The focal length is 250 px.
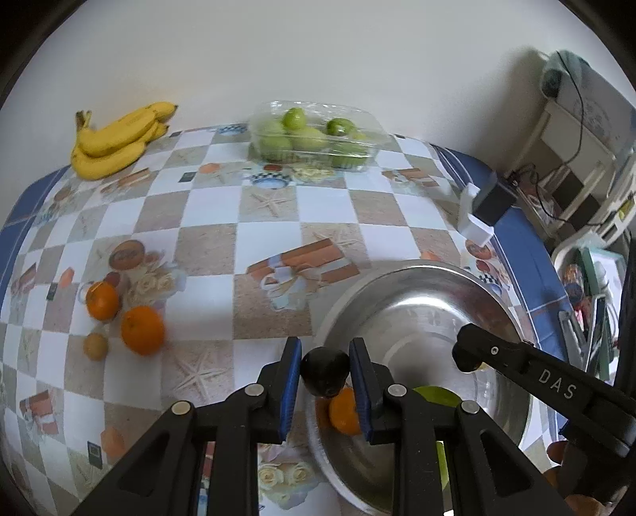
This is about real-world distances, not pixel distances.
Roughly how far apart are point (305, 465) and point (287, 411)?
118 mm

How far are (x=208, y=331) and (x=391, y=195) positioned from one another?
0.27 meters

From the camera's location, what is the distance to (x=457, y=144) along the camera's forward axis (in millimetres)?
439

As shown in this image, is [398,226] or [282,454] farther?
[398,226]

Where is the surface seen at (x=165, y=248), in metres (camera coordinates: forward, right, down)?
(0.215, -0.162, -0.032)

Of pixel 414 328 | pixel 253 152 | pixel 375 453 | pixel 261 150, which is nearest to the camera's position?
pixel 375 453

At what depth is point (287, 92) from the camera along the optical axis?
32.9cm

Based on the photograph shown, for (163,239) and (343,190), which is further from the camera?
(343,190)

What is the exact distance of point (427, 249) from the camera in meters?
0.27

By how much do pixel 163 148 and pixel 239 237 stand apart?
0.27 m

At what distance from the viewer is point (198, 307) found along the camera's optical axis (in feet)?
0.64

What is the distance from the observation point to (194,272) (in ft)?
0.68

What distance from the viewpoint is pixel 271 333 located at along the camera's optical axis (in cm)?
19.4

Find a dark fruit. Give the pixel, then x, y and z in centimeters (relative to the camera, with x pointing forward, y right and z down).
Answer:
(324, 371), at (10.9, 0.1, 4.3)

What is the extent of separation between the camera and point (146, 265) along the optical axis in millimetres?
202

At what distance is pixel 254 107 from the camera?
13.49 inches

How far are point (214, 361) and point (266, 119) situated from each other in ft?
1.07

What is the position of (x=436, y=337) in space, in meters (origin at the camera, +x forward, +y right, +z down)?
(0.214, 0.111, 0.057)
